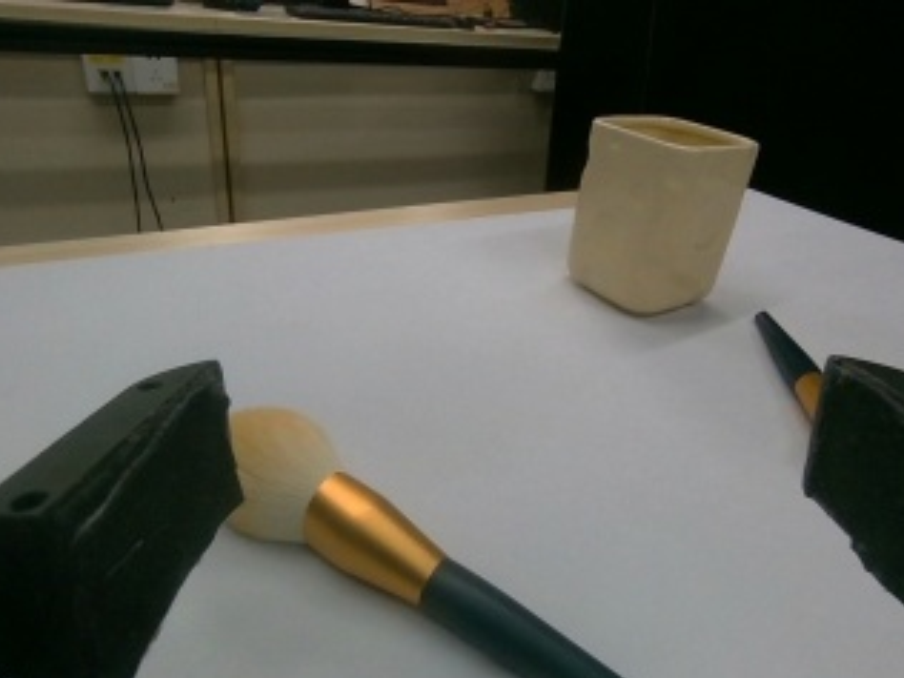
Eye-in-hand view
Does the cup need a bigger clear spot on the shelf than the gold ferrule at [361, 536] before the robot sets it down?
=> Yes
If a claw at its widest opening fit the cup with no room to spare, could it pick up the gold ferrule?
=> Yes
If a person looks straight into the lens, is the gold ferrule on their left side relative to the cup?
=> No
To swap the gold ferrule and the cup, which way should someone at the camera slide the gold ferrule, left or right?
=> Right
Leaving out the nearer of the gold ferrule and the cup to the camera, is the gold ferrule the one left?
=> No
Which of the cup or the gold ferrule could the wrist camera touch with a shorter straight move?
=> The gold ferrule
